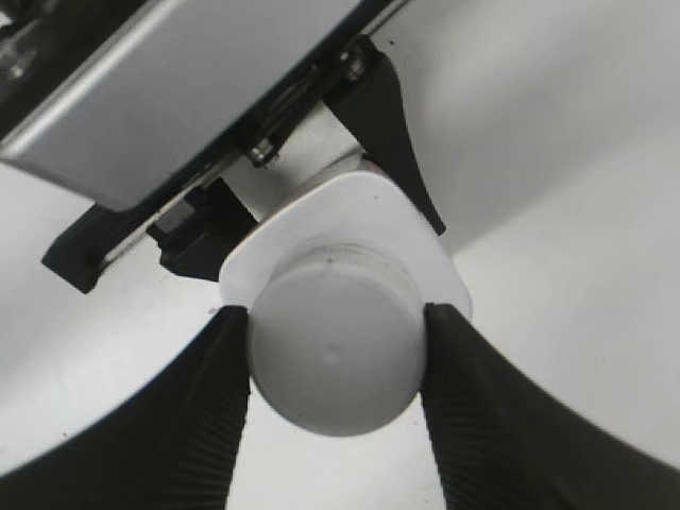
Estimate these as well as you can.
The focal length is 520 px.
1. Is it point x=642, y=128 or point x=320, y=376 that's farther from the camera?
Point x=642, y=128.
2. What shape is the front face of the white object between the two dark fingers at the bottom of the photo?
Round, like a disc
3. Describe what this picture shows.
Two dark gripper fingers reach in from the bottom around a white object with a round end, next to a silver and black mechanical device, on a plain pale surface.
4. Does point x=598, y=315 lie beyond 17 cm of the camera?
yes
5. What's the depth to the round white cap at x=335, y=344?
Depth: 11 cm.
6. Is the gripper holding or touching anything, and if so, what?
The gripper's two dark fingers are on either side of a white object with a round end and seem to be gripping it.
